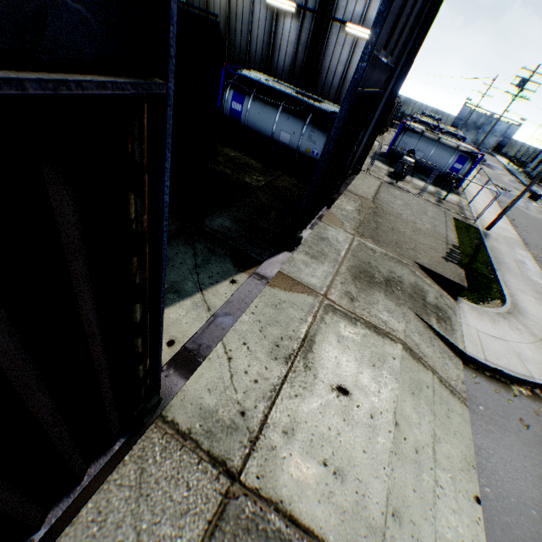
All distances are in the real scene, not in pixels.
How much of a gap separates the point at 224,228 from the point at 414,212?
1097 cm

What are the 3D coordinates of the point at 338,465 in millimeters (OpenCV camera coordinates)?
(1097, 3166, 4414)

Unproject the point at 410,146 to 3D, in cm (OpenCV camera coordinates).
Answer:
(1196, -1065, 2327)

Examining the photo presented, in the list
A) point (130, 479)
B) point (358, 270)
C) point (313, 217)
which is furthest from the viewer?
point (313, 217)

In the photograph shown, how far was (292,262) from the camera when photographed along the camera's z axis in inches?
318

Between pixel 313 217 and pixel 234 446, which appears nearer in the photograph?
pixel 234 446

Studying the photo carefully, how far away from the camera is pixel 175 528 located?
133 inches

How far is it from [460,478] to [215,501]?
4.91 metres

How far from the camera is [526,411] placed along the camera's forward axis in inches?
289

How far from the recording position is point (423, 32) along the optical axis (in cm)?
1156

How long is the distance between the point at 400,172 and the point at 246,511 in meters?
22.5

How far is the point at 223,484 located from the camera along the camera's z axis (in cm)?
382

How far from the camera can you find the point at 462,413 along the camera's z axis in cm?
662

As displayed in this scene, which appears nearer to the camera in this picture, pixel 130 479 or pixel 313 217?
pixel 130 479

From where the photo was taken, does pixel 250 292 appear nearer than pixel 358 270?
Yes

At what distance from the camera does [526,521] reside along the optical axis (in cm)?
527

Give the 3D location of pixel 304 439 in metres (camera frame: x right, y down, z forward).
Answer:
(0.56, 2.84, 4.55)

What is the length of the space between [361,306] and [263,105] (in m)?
11.2

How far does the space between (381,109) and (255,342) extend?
13.8 m

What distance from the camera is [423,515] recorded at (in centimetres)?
445

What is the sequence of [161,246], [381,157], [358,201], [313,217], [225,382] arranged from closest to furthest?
[161,246] → [225,382] → [313,217] → [358,201] → [381,157]

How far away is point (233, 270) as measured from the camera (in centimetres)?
711

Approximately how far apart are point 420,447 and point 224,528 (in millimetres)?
3898
